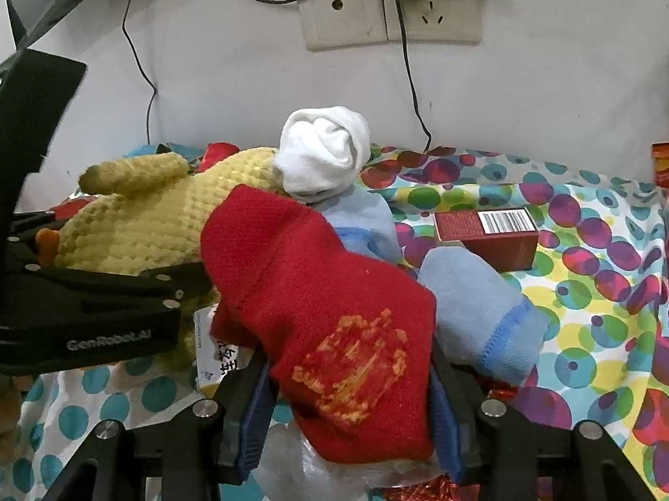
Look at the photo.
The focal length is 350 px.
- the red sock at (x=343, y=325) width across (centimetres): 5
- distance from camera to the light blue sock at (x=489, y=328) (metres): 0.13
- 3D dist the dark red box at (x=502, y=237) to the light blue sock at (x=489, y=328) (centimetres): 7
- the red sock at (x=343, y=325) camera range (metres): 0.09
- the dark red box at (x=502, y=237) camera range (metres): 0.18
